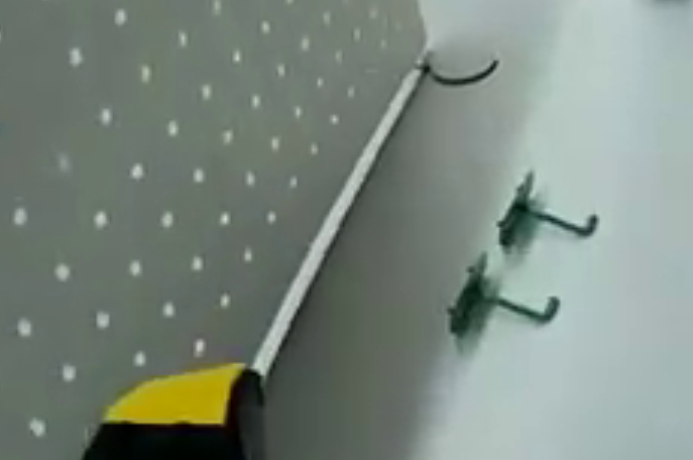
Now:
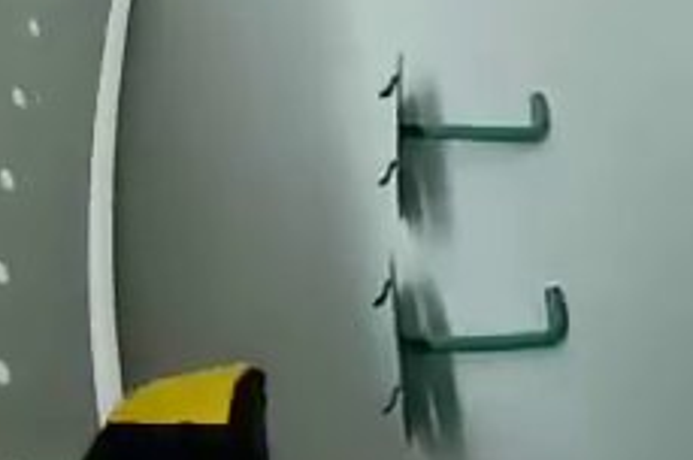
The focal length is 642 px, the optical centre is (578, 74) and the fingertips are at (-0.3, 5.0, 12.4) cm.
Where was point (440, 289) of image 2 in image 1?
[504, 281]
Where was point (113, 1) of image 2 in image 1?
[390, 103]
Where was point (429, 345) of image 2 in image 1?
[483, 297]
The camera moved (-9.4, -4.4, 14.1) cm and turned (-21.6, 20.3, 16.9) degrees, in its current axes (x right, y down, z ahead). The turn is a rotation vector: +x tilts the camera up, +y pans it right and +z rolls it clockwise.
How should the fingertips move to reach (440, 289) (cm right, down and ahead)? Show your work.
Match in image 1: (504, 281)
Lens distortion: significant, but it mostly cancels in the depth
Without the rotation = (504, 281) rotated by (21.6, -20.3, -16.9) degrees = (298, 88)
Shift in y = 88 - 289 = -201 px
Pixels from centre = 88 - 74 = 14 px
Depth = (focal length * move down - pixels from centre * move ahead) / shift = (642 * (-4.4) - 14 * 14.1) / (-201) = (-2824.8 - 197.4) / (-201) = -3022.2 / (-201) = 15.0 cm
Right of the camera ≈ -3.4 cm
Down from the camera ≈ 5.3 cm
Offset = (right, down, depth) - fingertips = (-3.4, 5.3, 15.0) - (-0.3, 5.0, 12.4) = (-3.1, 0.3, 2.6) cm
Would the fingertips close on that exact spot? no
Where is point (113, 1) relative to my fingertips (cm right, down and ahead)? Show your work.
Match in image 1: (390, 103)
Lens distortion: too large to triangulate
Estimated depth ≈ 20.2 cm
Right of the camera ≈ -18.2 cm
Down from the camera ≈ -2.9 cm
Offset = (right, down, depth) - fingertips = (-18.2, -2.9, 20.2) - (-0.3, 5.0, 12.4) = (-17.9, -7.9, 7.8) cm
Would the fingertips close on that exact spot? no
